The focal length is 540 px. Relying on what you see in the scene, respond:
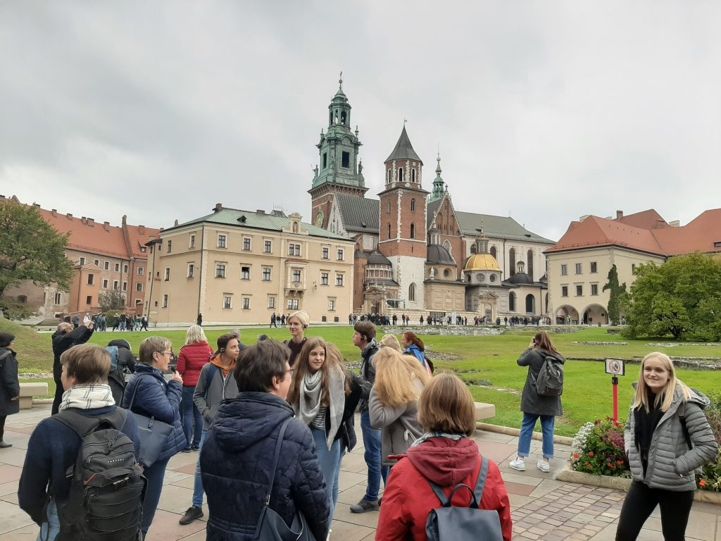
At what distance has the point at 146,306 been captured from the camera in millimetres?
62281

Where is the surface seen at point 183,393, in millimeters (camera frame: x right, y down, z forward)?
(-2733, 1896, 8367)

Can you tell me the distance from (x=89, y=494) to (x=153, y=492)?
1435 millimetres

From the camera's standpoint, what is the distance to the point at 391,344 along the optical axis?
6383 mm

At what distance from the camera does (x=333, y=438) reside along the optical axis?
512cm

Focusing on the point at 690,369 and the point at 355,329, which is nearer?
the point at 355,329

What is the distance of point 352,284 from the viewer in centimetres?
6106

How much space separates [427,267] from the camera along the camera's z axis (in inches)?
2908

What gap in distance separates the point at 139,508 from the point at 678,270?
45.2 m

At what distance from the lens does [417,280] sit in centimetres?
7181

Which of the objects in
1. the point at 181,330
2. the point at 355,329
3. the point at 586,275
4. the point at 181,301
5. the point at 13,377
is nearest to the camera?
the point at 355,329

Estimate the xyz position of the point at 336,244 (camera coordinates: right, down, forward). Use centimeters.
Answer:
(-264, -287, 6059)

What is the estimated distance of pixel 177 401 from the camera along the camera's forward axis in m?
4.73

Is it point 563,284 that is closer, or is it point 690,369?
point 690,369

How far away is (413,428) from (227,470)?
2.61 meters

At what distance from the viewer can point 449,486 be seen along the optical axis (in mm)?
2688

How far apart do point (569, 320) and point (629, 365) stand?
52.3 m

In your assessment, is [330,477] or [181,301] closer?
[330,477]

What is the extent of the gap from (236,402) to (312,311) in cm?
5553

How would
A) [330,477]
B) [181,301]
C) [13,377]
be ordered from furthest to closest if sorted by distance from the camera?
[181,301], [13,377], [330,477]

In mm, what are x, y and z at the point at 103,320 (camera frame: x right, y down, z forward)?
(-19467, 3765, 41125)

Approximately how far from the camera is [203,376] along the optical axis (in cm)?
658

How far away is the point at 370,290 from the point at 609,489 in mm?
59192
